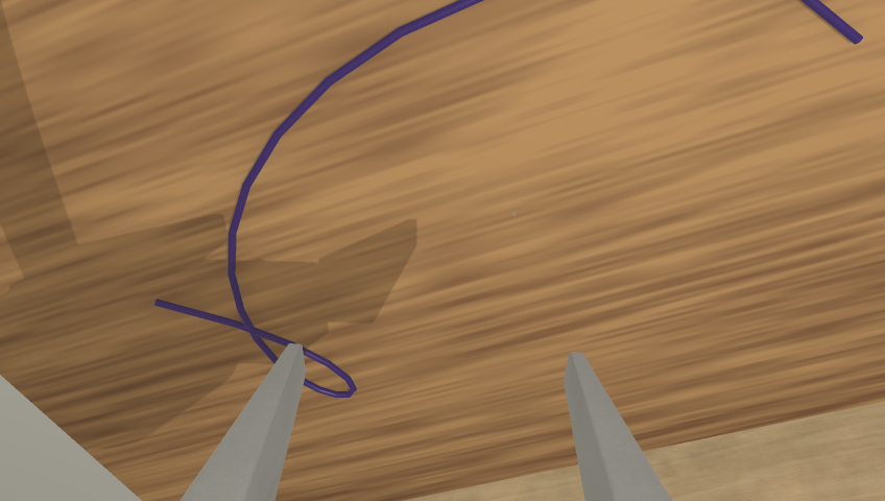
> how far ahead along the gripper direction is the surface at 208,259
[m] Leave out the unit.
0.118
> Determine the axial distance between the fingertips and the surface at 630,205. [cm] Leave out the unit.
12.1
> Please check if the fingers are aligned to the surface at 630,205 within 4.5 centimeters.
no
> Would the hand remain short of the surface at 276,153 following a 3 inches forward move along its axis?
yes
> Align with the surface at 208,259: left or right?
left
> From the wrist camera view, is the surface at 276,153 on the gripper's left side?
yes
